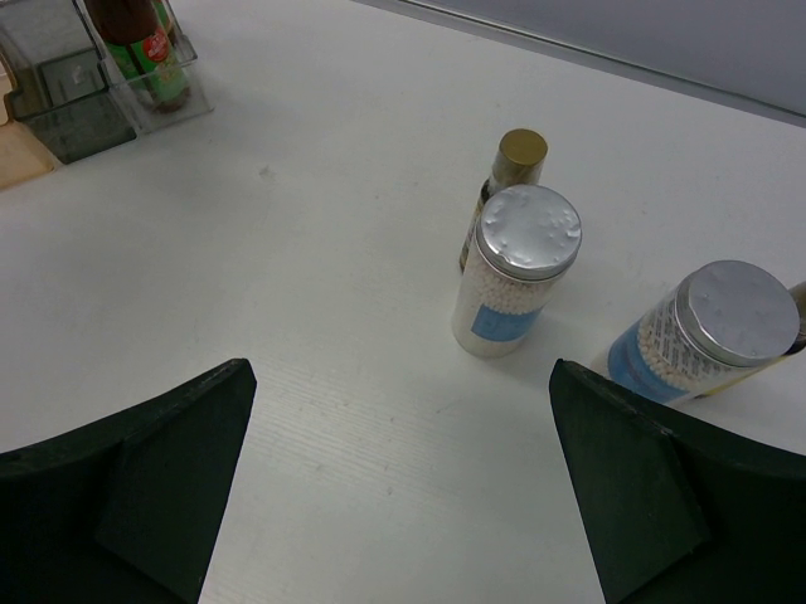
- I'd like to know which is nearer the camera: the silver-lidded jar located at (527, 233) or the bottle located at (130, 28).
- the silver-lidded jar
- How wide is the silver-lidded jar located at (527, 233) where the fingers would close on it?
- 5 centimetres
